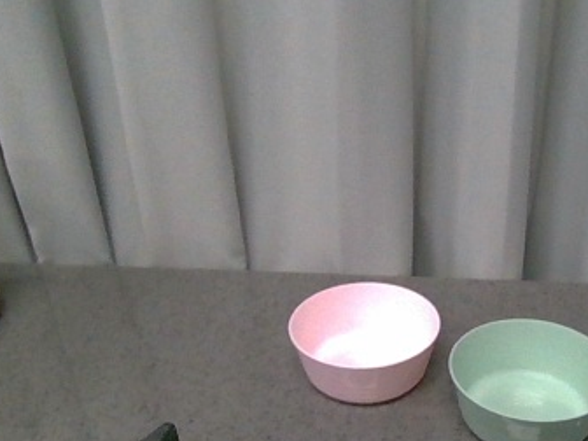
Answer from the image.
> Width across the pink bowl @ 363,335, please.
Probably around 114 mm.
